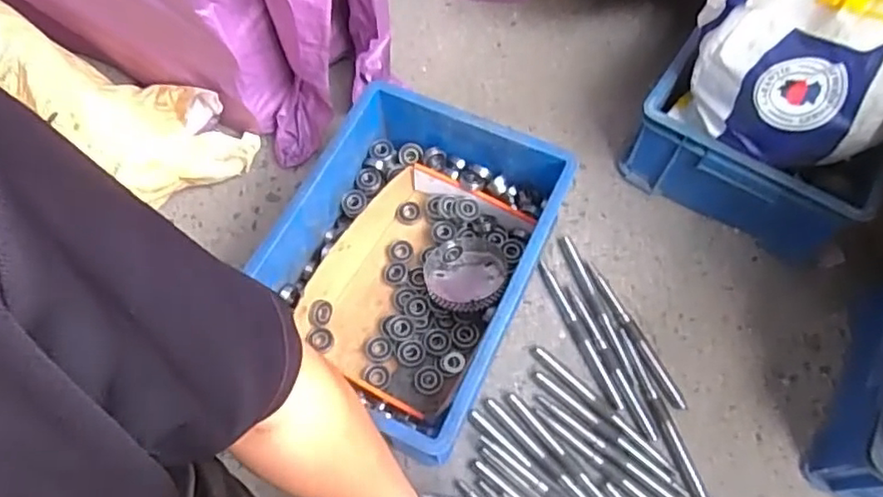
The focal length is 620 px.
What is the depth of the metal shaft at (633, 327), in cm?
81.5
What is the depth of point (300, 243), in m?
0.720
